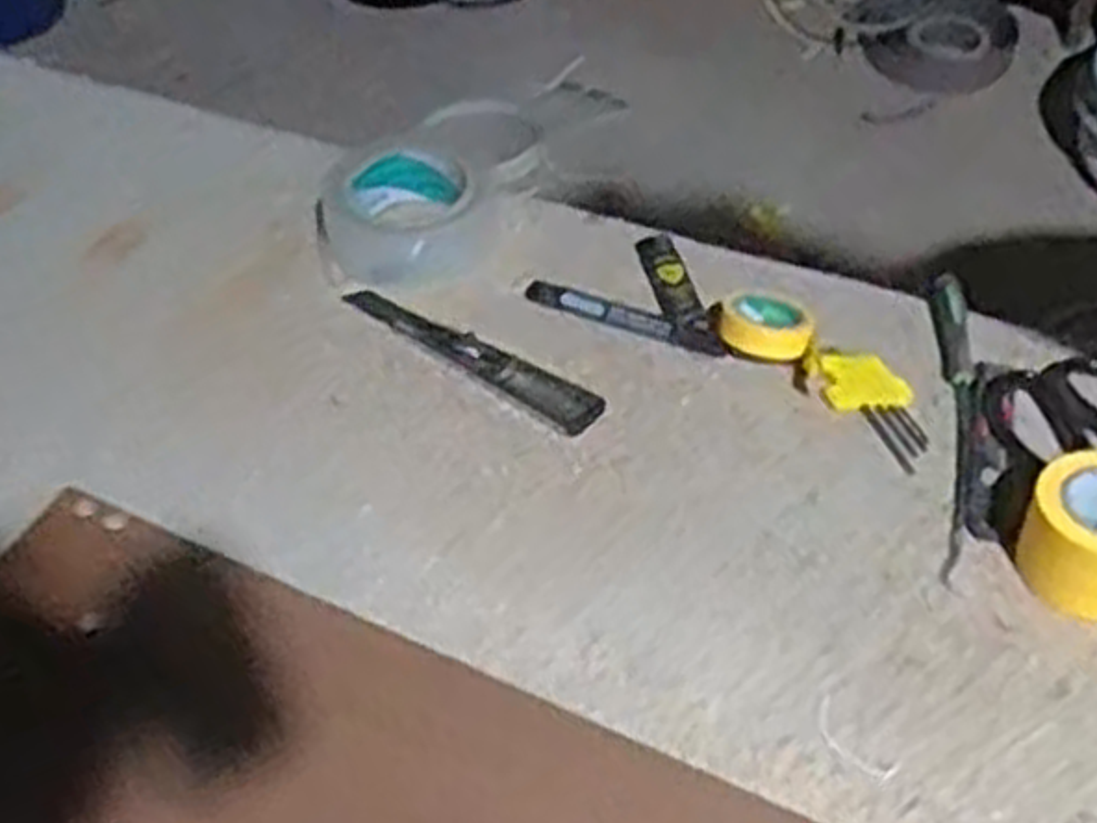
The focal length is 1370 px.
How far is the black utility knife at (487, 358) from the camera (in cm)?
84.1
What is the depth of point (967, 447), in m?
0.765
